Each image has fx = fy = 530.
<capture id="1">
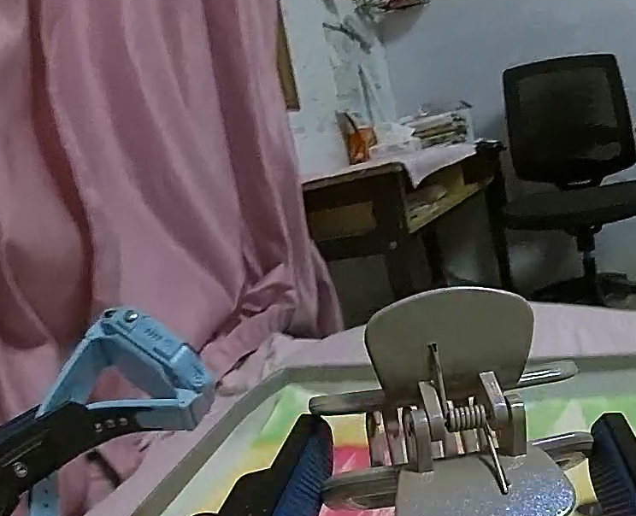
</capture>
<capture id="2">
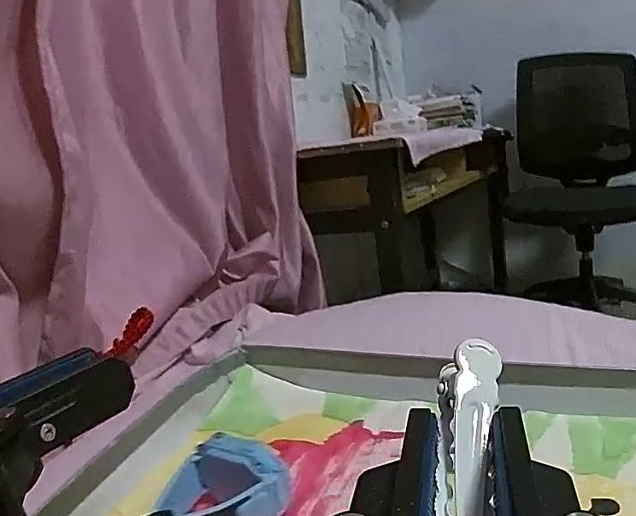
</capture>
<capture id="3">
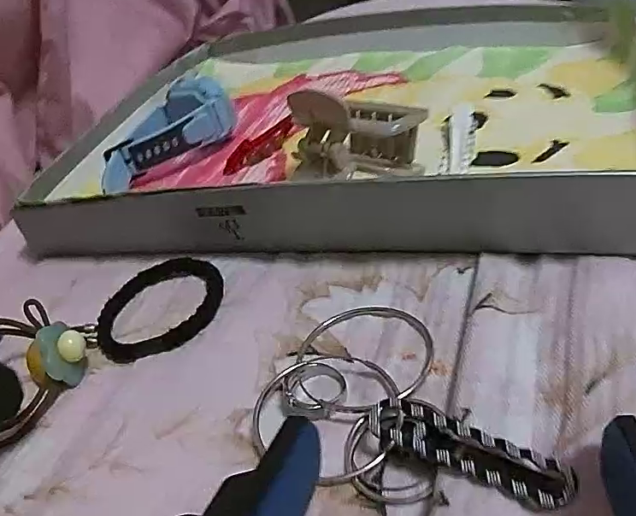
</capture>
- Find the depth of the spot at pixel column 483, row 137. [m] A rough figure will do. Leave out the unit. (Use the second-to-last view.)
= 1.53
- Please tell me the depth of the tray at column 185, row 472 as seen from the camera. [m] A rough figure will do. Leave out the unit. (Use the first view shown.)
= 0.31
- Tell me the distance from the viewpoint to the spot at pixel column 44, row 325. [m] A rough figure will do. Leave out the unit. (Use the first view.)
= 0.59
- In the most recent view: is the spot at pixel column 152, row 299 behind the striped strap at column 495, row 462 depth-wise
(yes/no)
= yes
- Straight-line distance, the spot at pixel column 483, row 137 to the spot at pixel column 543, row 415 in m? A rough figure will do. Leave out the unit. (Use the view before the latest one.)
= 1.36
